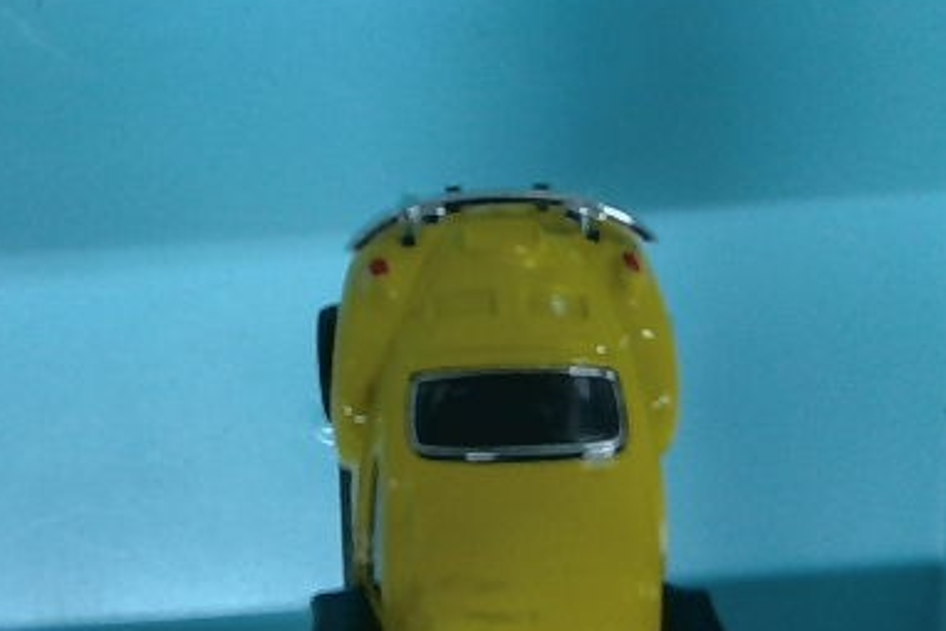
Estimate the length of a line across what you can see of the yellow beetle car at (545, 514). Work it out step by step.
Physical size: about 4.0 cm
Endpoints: (347, 514), (662, 514)
Apparent size = 662 - 347 = 315 px
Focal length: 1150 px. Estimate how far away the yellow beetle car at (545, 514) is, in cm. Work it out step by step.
Depth = focal length * physical size / apparent size = 1150 * 4.0 / 315 = 14.6 cm
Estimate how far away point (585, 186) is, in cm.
26.6
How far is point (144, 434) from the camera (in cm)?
27.9
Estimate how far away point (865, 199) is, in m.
0.268
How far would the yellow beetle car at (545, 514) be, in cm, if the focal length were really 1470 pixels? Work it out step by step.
Depth = focal length * physical size / apparent size = 1470 * 4.0 / 315 = 18.7 cm
